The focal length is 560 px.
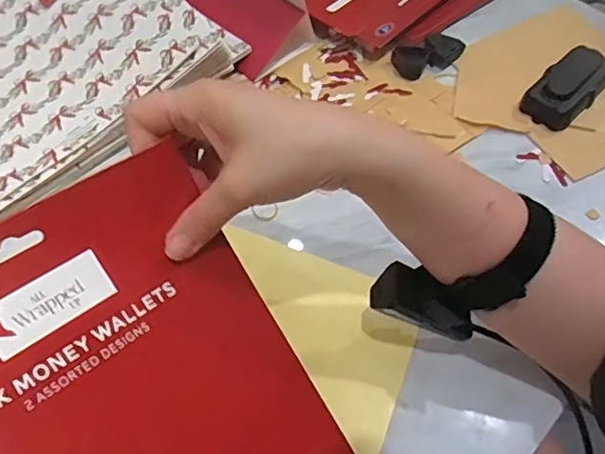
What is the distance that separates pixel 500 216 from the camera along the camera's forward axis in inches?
11.91

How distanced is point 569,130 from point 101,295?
456 millimetres

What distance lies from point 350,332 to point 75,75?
1.063 feet

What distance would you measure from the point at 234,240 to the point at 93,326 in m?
0.166

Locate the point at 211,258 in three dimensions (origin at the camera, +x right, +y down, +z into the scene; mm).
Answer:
(-53, 18, 328)

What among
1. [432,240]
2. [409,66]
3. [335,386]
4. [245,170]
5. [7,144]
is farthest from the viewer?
[409,66]

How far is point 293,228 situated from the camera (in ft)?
1.563

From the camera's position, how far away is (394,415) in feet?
1.267

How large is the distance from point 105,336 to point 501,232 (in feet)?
0.715

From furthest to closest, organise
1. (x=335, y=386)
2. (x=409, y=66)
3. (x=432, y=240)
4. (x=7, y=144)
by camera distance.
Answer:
1. (x=409, y=66)
2. (x=7, y=144)
3. (x=335, y=386)
4. (x=432, y=240)

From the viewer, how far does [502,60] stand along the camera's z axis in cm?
60.9

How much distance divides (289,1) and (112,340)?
39.1 centimetres

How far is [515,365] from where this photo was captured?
0.404 m

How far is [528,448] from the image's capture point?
384mm

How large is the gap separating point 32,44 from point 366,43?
0.315m

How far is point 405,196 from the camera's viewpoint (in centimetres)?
29.7

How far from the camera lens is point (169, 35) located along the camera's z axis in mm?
493

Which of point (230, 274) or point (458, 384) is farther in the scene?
point (458, 384)

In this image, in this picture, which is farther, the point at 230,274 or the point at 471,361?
the point at 471,361

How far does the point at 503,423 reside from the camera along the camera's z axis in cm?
38.7

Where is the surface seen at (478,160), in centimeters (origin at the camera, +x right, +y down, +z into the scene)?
(16.4, -6.2, 52.1)

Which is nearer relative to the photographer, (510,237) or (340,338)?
(510,237)

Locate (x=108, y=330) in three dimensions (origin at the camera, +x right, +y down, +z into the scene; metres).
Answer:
(-0.102, 0.055, 0.298)
